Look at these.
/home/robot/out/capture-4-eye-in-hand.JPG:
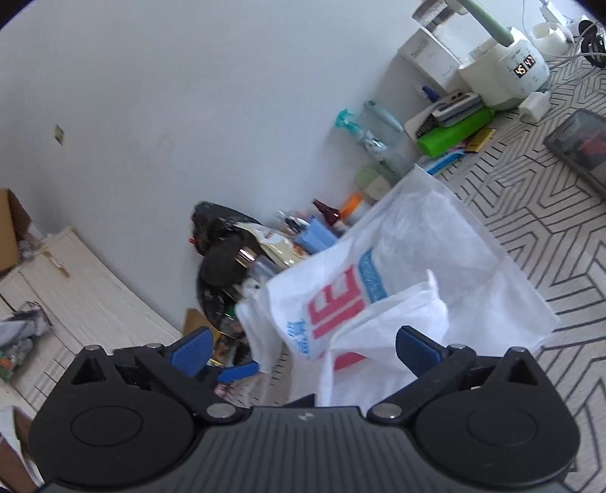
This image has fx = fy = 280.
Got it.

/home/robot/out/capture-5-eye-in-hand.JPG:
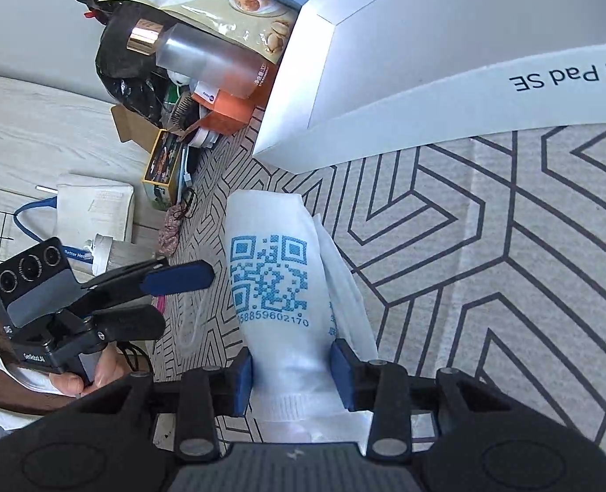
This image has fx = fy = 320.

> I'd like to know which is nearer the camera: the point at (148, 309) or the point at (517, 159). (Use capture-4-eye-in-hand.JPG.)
The point at (517, 159)
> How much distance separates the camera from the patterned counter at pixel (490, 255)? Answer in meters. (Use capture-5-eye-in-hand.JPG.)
0.117m
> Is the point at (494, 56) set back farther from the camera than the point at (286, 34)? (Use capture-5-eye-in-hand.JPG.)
No
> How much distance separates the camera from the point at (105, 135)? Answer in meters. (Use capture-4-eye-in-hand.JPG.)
0.739m
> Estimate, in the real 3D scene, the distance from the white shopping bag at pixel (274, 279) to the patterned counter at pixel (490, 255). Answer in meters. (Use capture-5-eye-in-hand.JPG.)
0.090m
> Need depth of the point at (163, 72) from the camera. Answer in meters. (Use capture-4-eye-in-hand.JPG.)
0.586m
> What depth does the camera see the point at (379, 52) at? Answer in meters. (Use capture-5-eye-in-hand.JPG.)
0.210m
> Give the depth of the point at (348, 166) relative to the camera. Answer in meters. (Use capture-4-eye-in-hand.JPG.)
0.659m
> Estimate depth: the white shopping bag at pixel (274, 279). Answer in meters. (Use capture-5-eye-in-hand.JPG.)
0.135m
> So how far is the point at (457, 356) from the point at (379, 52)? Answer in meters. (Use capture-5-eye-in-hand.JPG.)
0.210m
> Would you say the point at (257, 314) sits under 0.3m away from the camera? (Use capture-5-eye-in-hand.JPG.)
Yes
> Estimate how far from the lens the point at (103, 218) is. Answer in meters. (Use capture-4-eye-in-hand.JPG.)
0.980m
